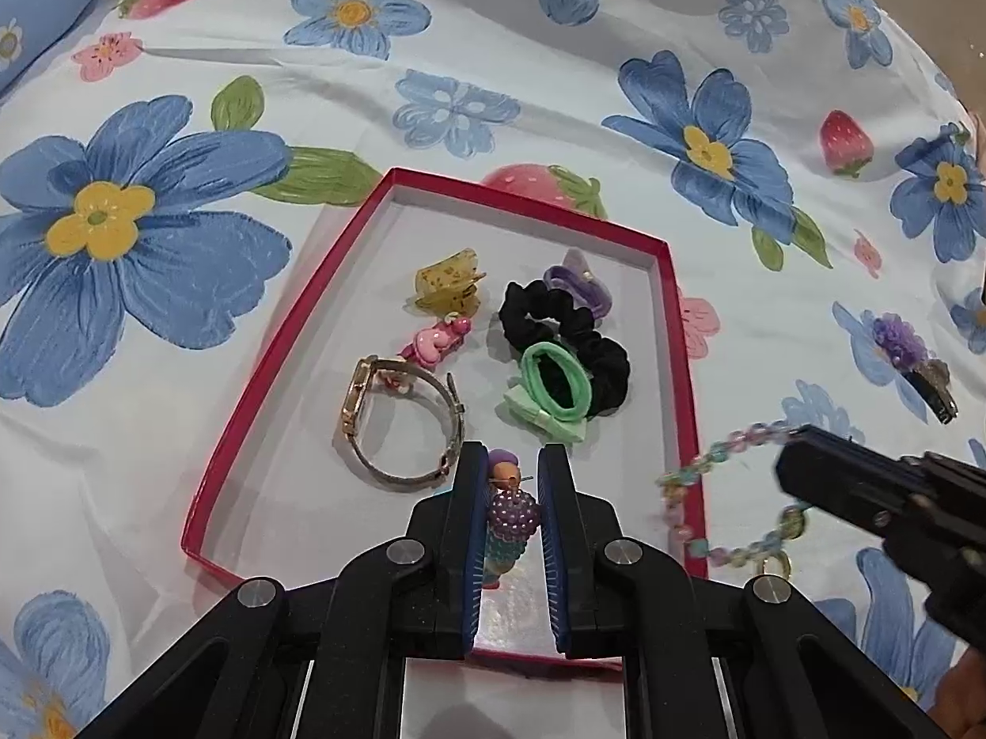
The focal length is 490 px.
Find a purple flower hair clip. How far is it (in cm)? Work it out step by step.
Location: (570, 276)
Edge pixels: (559, 264), (605, 315)
Span in the image = √((605 − 559)² + (315 − 264)²) = 69 px
Physical span ≈ 4.6 cm
Distance = focal length × physical span ÷ span in the image = 490 × 4.6 ÷ 69 = 32.7 cm
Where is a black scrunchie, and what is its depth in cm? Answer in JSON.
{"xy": [531, 305], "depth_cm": 27.6}
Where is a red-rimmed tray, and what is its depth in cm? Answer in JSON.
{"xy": [285, 505], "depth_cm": 18.3}
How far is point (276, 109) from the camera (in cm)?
34.2
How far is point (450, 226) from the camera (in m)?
0.335
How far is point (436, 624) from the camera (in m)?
0.066
